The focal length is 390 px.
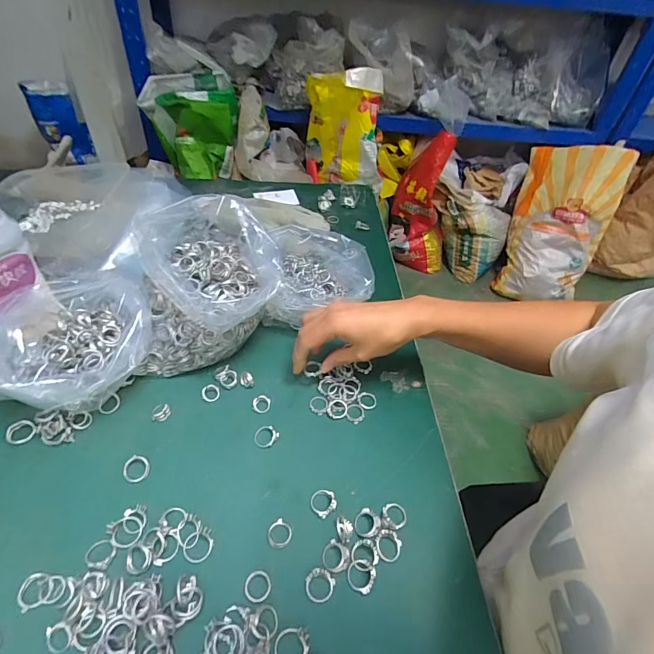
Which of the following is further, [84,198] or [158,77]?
[158,77]

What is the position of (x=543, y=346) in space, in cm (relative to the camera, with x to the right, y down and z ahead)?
(21.2, 1.9, 38.5)

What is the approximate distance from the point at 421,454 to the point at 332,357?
131 millimetres

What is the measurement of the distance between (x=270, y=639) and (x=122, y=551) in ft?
0.434

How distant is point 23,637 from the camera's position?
0.271 metres

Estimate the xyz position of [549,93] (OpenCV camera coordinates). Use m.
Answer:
(0.921, -0.967, 1.623)

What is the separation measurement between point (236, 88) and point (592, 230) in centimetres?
155.3

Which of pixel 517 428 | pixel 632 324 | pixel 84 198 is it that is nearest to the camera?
pixel 632 324

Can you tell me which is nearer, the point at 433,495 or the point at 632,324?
the point at 632,324

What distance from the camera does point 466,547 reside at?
33.3 cm

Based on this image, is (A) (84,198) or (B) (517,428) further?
(B) (517,428)

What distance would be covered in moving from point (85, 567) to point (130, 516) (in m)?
0.043

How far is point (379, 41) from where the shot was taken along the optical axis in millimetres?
1447

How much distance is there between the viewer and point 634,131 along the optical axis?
67.04 inches

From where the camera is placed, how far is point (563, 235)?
1.607 m

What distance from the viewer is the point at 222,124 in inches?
57.26

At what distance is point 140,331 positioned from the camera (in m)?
0.382

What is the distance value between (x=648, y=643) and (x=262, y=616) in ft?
0.768

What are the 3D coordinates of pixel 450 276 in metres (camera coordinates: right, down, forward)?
(0.604, -0.246, 1.916)

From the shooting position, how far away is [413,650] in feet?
0.937

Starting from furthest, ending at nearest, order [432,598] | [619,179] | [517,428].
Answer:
[619,179]
[517,428]
[432,598]

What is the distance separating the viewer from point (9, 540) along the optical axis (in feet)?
1.020

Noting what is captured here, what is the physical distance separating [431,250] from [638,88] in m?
1.021
